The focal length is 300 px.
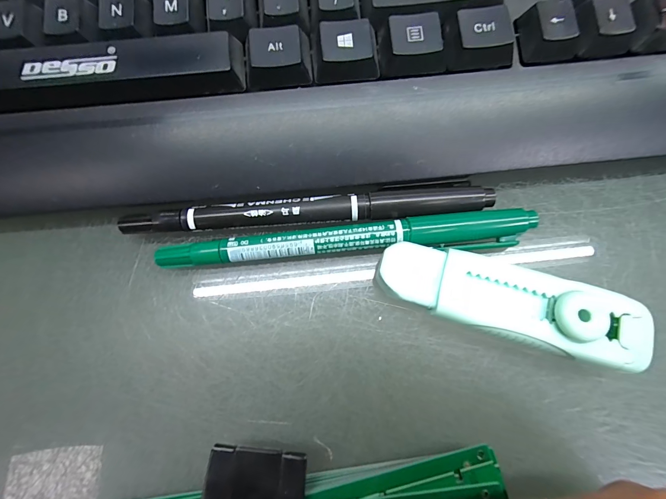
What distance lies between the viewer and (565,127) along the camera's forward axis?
0.112 m

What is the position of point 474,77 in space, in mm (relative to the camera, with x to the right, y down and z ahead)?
(52, -63, 110)

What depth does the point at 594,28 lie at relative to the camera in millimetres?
103

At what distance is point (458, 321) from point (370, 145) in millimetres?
69

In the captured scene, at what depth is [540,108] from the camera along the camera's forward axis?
0.110 metres

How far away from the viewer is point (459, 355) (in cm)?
10.7

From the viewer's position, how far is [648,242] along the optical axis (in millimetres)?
116

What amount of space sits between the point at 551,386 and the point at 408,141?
0.100m

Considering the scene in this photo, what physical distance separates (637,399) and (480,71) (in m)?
0.127

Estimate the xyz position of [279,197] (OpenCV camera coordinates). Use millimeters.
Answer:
(-20, -20, 113)

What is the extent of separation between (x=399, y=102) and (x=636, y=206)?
10.4cm

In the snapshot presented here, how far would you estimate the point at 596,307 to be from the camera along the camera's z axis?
9.3 cm

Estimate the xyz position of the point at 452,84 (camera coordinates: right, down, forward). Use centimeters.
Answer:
(4.3, -6.0, 10.9)

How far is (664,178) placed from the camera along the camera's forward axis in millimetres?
123

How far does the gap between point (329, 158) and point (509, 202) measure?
0.245 feet

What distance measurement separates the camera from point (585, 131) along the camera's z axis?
0.367 ft

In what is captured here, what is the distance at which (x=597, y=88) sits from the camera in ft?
0.361
